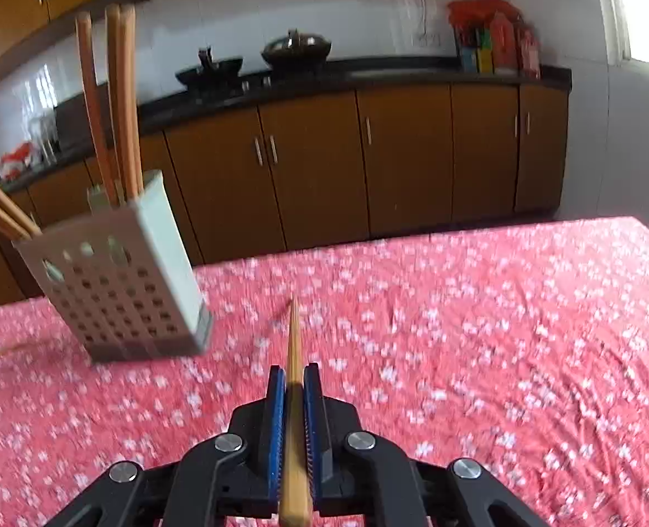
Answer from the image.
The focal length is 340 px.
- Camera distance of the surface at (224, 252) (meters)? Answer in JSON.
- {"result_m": 1.47}
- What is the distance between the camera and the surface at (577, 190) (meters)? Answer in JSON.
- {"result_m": 1.43}
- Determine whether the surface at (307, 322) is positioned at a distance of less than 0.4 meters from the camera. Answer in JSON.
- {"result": true}
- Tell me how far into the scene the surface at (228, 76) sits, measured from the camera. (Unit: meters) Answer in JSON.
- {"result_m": 1.28}
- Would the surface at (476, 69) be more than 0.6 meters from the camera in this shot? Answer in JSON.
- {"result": true}
